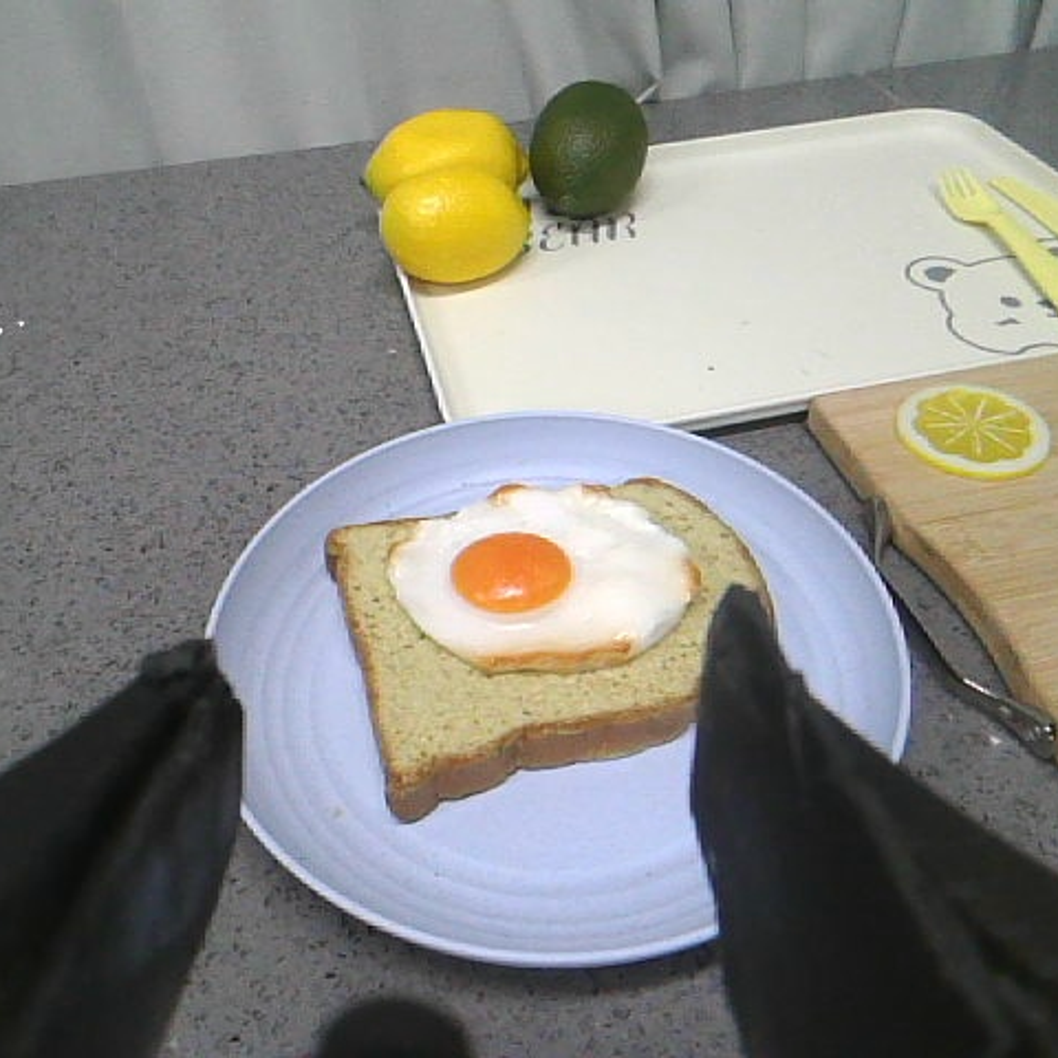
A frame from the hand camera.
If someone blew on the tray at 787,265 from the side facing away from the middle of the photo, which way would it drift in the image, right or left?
left
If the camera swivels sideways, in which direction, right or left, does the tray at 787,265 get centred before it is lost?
right
